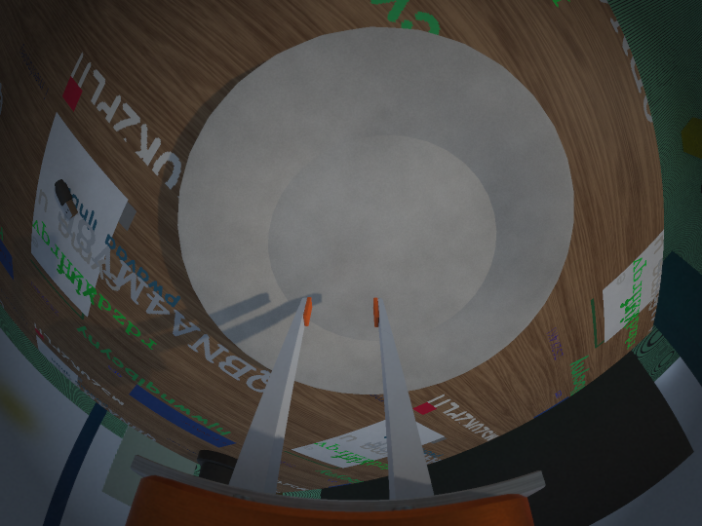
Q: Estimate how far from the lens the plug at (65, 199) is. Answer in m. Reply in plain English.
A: The camera sees the plug at (65, 199) at a depth of 0.119 m.
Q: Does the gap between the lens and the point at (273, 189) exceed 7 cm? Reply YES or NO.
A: YES
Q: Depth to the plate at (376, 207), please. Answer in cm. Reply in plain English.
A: The plate at (376, 207) lies at roughly 13.5 cm from the camera.
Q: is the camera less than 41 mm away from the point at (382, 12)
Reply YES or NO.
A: NO
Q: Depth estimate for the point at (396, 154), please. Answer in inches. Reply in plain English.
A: Relative to the camera, the point at (396, 154) sits at a depth of 4.8 in.
